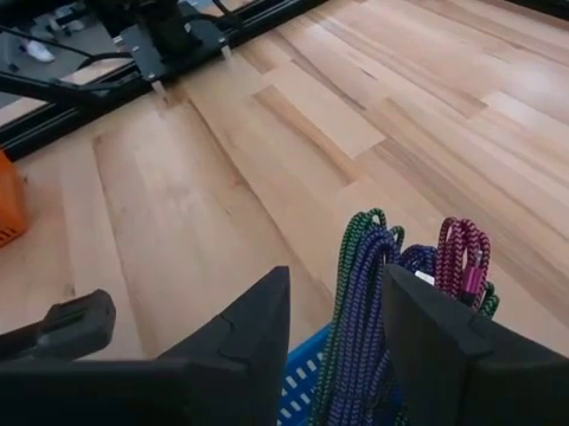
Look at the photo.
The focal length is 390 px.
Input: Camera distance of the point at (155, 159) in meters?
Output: ~0.442m
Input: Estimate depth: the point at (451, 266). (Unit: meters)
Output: ~0.164m
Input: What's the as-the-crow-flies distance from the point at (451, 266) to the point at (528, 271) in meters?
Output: ~0.127m
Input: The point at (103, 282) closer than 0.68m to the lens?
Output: yes
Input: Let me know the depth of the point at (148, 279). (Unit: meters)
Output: ~0.335m
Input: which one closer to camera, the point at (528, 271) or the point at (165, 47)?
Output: the point at (528, 271)
